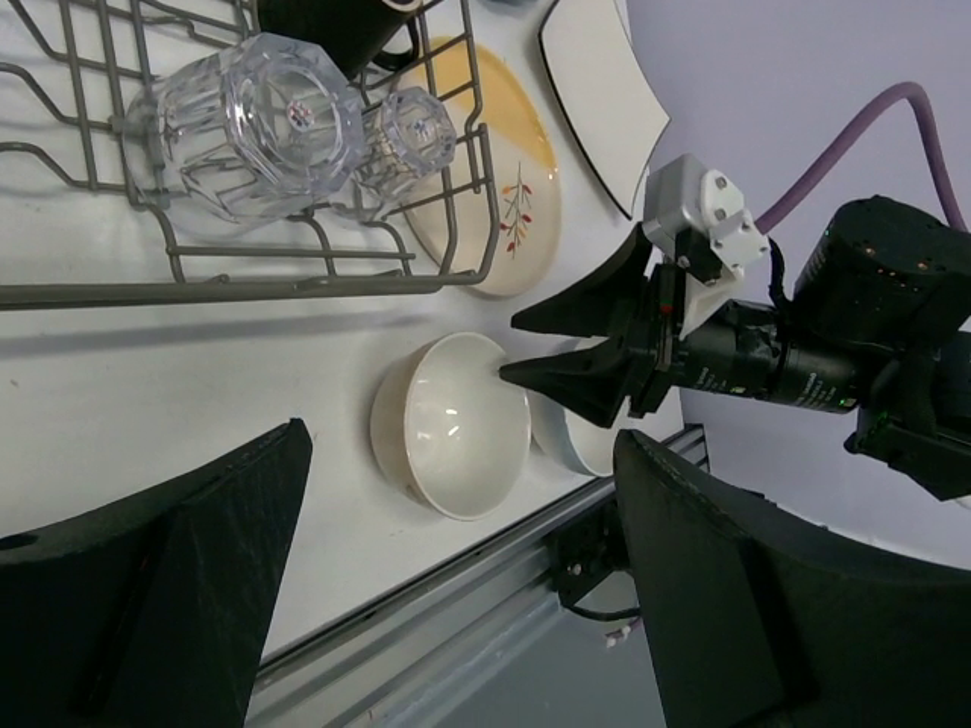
Question: I need the approach-axis distance from the fingertips to the dark mug at pixel (352, 29). [centimeters] No need to be exact. Number only.
Answer: 27

Question: how far sideways is the dark mug at pixel (352, 29) from the tool tip
[centimeters] No need to be exact. Number only. Use signs: + is right.
Answer: -7

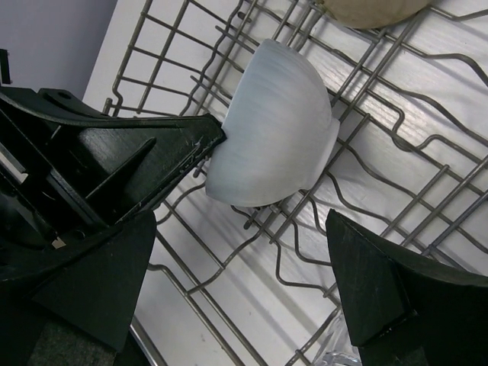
Question: I need the approach-axis distance from the fingertips to the white bowl at pixel (280, 127). [centimeters] No need to be exact. Number only.
Answer: 5

Question: how far sideways is the white bowl at pixel (280, 127) from the tool tip
[centimeters] No need to be exact. Number only. Use signs: + is right.
Answer: 2

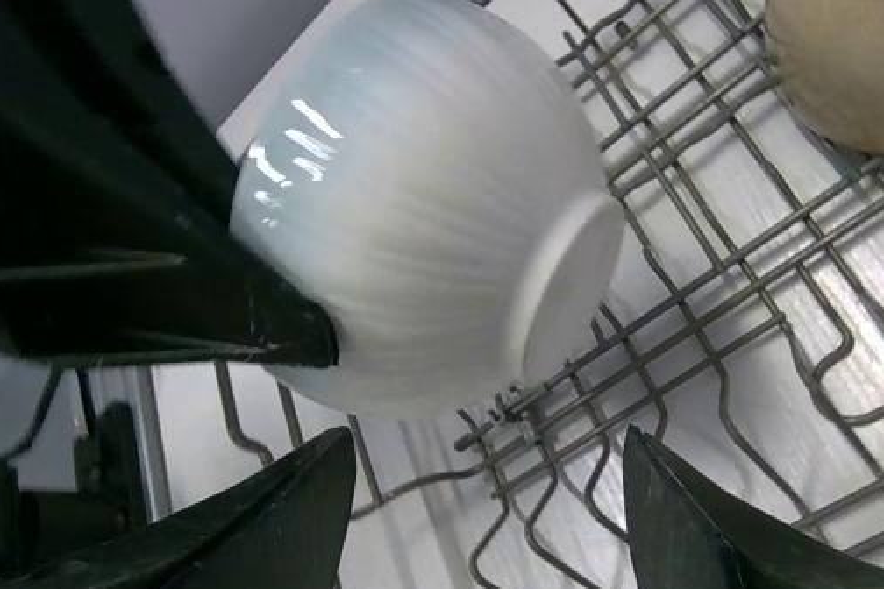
Question: I need the approach-axis distance from the fingertips to the white bowl at pixel (423, 179). [centimeters] No need to be exact. Number only.
Answer: 4

